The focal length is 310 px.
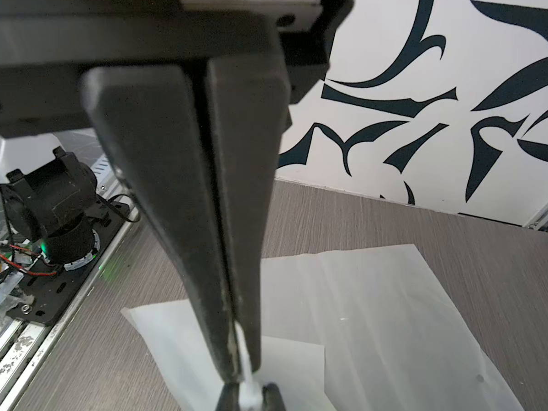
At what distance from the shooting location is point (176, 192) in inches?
2.85

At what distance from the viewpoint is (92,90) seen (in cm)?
6.2

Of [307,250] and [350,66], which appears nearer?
[307,250]

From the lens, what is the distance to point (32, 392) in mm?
302

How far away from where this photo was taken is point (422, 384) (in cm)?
34.8

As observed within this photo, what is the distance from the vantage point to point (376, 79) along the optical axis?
0.52 meters

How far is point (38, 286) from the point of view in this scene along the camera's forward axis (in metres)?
0.37

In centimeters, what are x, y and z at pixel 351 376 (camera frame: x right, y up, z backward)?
(8.8, -18.4, -34.6)

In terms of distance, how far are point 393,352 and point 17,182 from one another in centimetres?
45.1

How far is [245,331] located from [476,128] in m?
0.59

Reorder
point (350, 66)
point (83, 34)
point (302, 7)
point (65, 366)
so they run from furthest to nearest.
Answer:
point (350, 66) → point (65, 366) → point (302, 7) → point (83, 34)

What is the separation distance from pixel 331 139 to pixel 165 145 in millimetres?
551

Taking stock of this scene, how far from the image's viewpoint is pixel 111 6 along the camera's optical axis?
66 millimetres

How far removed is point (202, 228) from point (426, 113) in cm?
55.7

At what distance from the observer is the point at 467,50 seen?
1.554ft

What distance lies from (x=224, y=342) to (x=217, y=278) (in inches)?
0.75

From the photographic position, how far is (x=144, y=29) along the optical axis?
0.221 feet

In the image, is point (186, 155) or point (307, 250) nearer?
point (186, 155)

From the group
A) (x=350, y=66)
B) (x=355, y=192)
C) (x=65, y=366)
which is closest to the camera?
(x=65, y=366)

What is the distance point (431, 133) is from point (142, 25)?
0.58 meters

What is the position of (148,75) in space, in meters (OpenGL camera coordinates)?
(-0.027, 0.026, -0.066)

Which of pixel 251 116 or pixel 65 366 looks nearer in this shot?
pixel 251 116

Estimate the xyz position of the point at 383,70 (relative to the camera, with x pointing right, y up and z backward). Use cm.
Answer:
(17.4, 20.0, -50.9)
